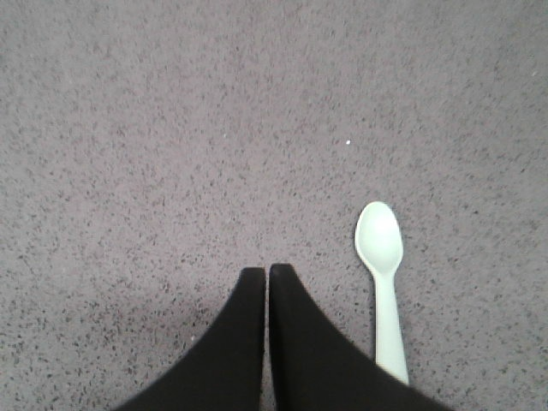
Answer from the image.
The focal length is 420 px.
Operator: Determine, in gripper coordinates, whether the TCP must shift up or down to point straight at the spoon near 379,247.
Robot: down
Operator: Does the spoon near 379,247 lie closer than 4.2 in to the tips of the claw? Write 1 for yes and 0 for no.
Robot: 0
